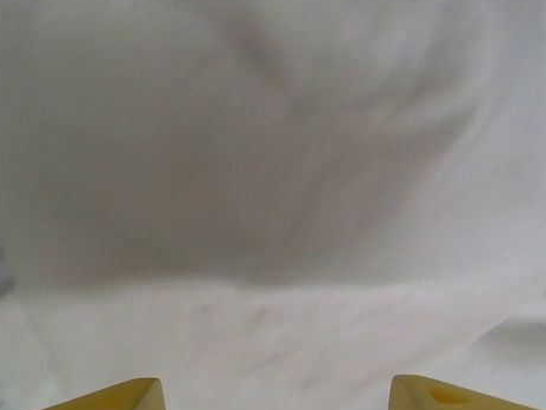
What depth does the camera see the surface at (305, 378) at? 0.163 metres
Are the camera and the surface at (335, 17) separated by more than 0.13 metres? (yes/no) yes
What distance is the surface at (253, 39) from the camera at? 0.164 metres
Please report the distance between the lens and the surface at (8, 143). 0.159 metres
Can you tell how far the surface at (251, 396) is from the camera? 0.162 metres
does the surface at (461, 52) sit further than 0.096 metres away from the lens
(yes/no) yes
